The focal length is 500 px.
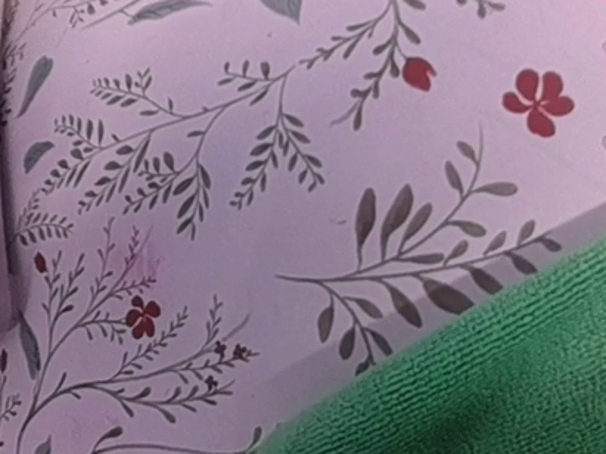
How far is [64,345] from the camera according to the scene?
0.168 m

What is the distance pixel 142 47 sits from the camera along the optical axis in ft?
0.567

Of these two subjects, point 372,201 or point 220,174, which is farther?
point 220,174

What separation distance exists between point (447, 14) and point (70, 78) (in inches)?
6.07

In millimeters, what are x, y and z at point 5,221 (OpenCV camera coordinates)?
(-134, -4, 199)

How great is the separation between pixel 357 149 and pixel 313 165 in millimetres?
13

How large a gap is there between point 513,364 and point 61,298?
15.5cm

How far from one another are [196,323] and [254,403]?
0.094ft

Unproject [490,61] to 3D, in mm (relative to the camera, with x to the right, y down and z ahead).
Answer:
(45, -41, 113)

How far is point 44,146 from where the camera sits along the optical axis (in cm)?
19.3

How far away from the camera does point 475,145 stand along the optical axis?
112mm

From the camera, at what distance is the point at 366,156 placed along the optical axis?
12.4 cm

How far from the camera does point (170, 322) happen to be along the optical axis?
0.475ft

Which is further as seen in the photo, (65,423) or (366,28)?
(65,423)

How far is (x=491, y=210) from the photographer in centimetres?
10.8

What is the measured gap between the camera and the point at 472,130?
11.3 centimetres

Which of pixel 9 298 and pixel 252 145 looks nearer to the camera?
pixel 252 145

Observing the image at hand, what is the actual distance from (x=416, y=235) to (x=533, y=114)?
40 millimetres

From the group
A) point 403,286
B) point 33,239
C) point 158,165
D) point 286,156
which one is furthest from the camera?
point 33,239

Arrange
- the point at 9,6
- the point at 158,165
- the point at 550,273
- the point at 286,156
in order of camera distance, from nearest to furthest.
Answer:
the point at 550,273, the point at 286,156, the point at 158,165, the point at 9,6

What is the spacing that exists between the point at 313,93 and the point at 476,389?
87mm

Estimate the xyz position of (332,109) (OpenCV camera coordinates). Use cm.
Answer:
(0.8, -3.1, 13.1)

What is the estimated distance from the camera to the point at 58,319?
17.1 cm
